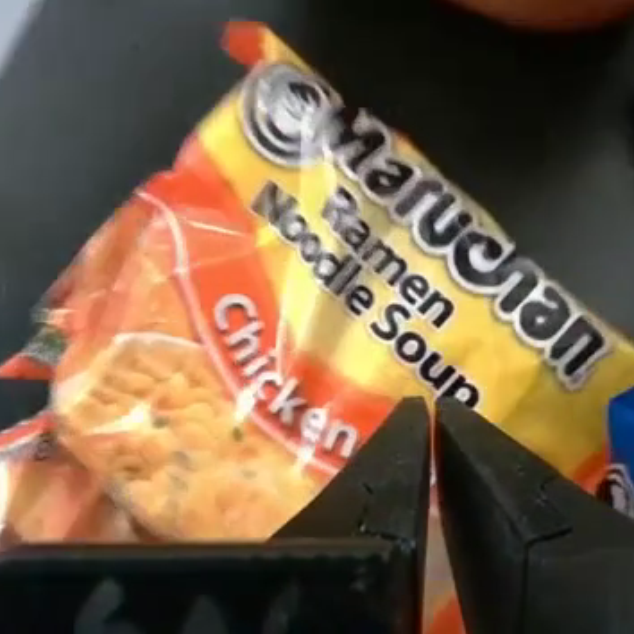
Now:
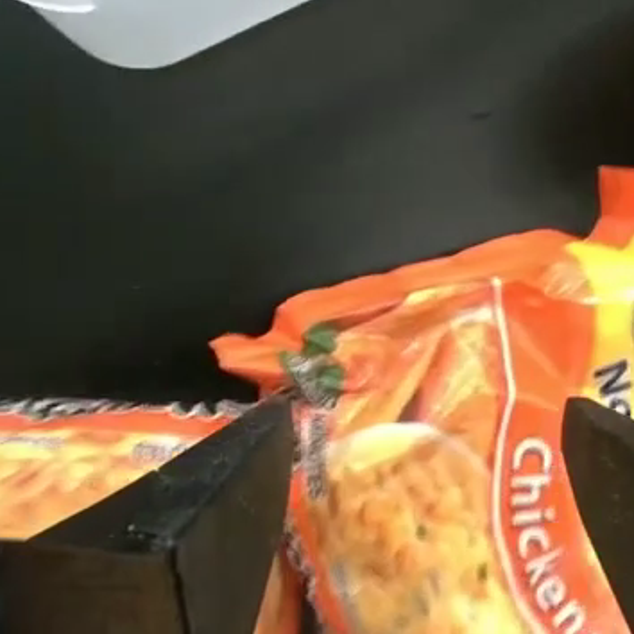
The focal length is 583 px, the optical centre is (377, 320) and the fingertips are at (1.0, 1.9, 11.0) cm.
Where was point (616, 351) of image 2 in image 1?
[255, 178]
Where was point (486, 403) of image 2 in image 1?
[164, 290]
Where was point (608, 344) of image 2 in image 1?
[242, 178]
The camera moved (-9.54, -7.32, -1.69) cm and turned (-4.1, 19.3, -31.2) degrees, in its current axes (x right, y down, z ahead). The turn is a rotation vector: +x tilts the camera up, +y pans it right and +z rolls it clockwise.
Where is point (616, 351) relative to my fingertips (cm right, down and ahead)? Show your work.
Match in image 1: (255, 178)
Lens distortion: small
Without the rotation = (255, 178) rotated by (4.1, -19.3, 31.2) degrees = (154, 10)
Disparity in x = 154 - 616 = -462 px
Pixels from centre = 154 - 377 = -223 px
Depth = (focal length * move right - pixels from centre * move ahead) / disparity = (583 * (-9.54) - (-223) * (-1.69)) / (-462) = (-5561.82 - 376.87) / (-462) = -5938.69 / (-462) = 12.9 cm
Right of the camera = (x - centre x) * depth / focal length = (616 - 377) * 12.9 / 583 = 5.3 cm
Down from the camera = (y - centre y) * depth / focal length = (351 - 320) * 12.9 / 583 = 0.7 cm
From the fingertips = (right, down, depth) - fingertips = (5.3, 0.7, 12.9) - (1.0, 1.9, 11.0) = (4.3, -1.2, 1.9) cm
Would the fingertips close on that exact spot? no
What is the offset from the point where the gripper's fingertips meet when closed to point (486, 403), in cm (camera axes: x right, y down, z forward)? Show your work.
Match in image 1: (164, 290)
Lens distortion: small
Without the rotation = (164, 290) rotated by (4.1, -19.3, 31.2) degrees = (-21, 50)
Disparity in x = -21 - 486 = -507 px
Pixels from centre = -21 - 377 = -398 px
Depth = (focal length * move right - pixels from centre * move ahead) / disparity = (583 * (-9.54) - (-398) * (-1.69)) / (-507) = (-5561.82 - 672.62) / (-507) = -6234.44 / (-507) = 12.3 cm
Right of the camera = (x - centre x) * depth / focal length = (486 - 377) * 12.3 / 583 = 2.3 cm
Down from the camera = (y - centre y) * depth / focal length = (403 - 320) * 12.3 / 583 = 1.8 cm
From the fingertips = (right, down, depth) - fingertips = (2.3, 1.8, 12.3) - (1.0, 1.9, 11.0) = (1.3, -0.1, 1.3) cm
Would the fingertips close on that exact spot? maybe
